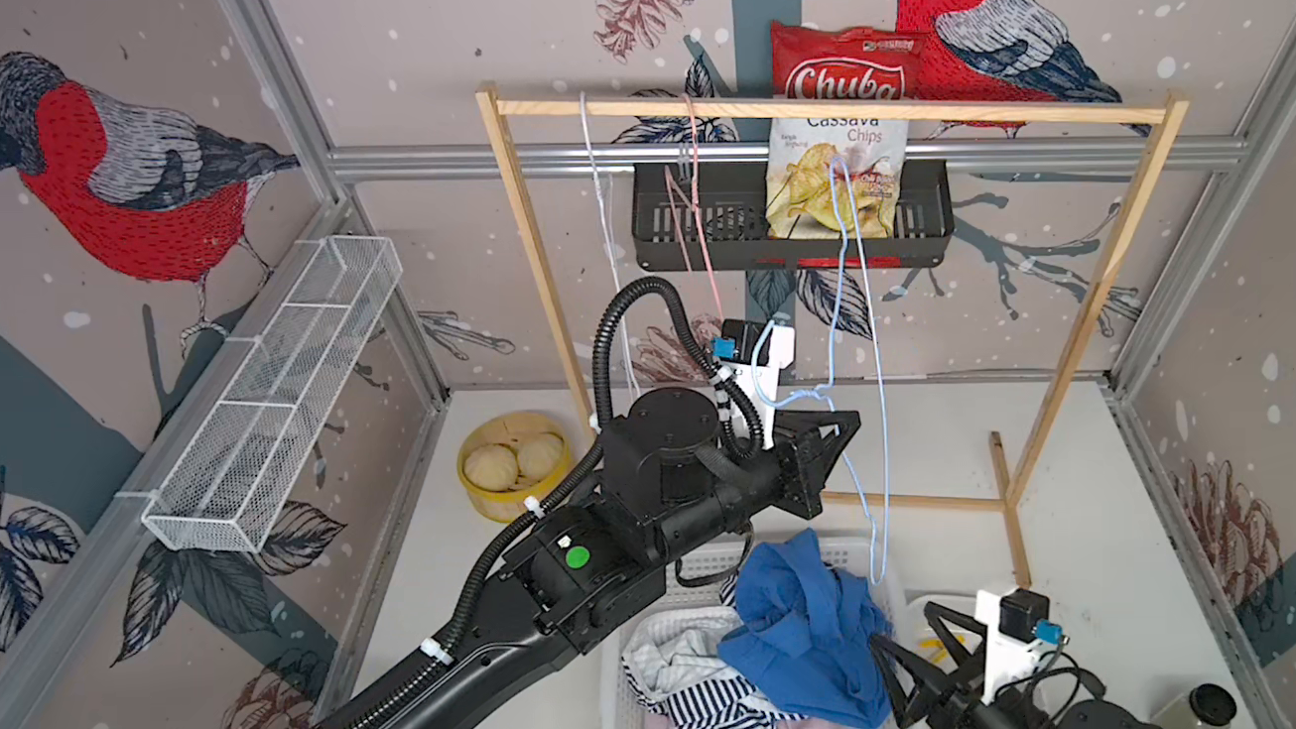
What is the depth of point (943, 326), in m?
1.24
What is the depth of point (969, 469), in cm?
113.2
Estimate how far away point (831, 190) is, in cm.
89.6
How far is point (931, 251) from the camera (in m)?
0.94
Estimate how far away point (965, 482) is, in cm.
110.3
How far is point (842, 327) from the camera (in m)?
1.23
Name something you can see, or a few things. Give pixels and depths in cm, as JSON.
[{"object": "white wire mesh shelf", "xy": [323, 327], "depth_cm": 87.4}]
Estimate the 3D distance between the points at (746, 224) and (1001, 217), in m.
0.38
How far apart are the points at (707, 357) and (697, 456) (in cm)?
9.7
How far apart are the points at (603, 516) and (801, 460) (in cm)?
14.4
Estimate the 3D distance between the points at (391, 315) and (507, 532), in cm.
78.4
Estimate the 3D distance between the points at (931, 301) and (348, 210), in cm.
87.9
